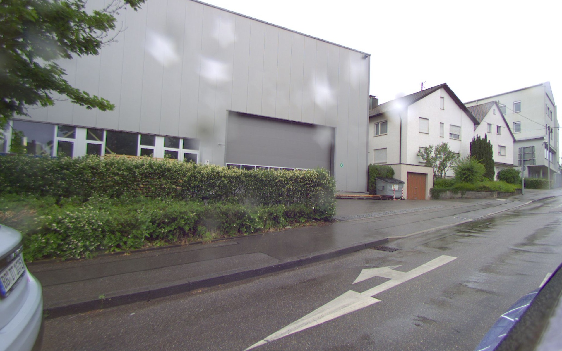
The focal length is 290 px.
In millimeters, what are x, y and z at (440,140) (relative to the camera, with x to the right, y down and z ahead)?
(15937, -2935, 28311)

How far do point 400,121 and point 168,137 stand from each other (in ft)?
69.4

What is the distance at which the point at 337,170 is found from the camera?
68.9 feet

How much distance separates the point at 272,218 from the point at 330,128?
14.7 meters

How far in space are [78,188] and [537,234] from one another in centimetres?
1189

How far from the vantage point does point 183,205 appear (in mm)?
6436

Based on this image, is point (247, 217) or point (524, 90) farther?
point (524, 90)

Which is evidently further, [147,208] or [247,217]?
[247,217]

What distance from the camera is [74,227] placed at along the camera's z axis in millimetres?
5000

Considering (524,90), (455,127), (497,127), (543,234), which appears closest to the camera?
(543,234)

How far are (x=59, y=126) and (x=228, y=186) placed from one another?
1131 cm

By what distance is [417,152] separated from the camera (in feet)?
88.3

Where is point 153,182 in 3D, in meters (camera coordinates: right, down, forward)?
(-3.07, 0.25, 7.19)

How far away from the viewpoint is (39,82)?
6.19 m

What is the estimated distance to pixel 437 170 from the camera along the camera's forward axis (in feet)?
82.0

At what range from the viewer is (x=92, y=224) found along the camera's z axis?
17.0ft

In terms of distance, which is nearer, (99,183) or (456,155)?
(99,183)

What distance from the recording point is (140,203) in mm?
6679

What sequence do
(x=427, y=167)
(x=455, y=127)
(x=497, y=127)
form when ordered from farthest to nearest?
1. (x=497, y=127)
2. (x=455, y=127)
3. (x=427, y=167)

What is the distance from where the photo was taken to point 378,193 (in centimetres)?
2245

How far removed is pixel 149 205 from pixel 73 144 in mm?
10940

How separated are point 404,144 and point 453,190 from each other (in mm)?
6015

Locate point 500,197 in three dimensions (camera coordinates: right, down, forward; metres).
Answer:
(15.91, 1.72, 20.76)
